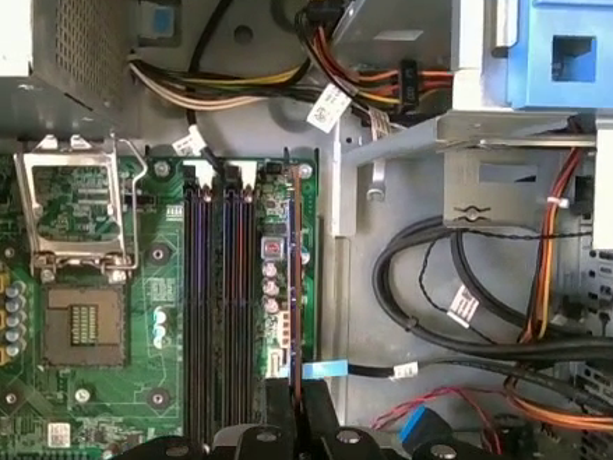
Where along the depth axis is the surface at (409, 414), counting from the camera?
308 mm
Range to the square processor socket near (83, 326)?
273 mm
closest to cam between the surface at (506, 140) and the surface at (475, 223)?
the surface at (506, 140)
